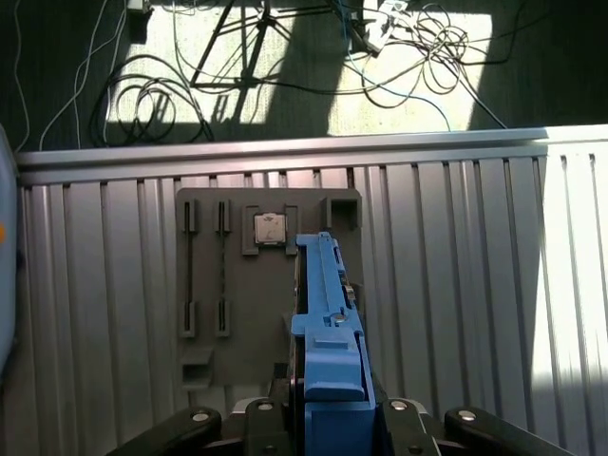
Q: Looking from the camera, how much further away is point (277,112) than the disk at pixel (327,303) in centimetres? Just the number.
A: 116.3
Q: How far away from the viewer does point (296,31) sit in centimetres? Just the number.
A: 131.4
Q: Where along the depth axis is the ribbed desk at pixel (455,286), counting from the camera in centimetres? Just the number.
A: 45.4
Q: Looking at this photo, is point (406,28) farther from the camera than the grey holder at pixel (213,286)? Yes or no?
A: yes
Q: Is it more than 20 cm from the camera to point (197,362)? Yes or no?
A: yes
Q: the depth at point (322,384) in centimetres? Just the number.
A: 10.2
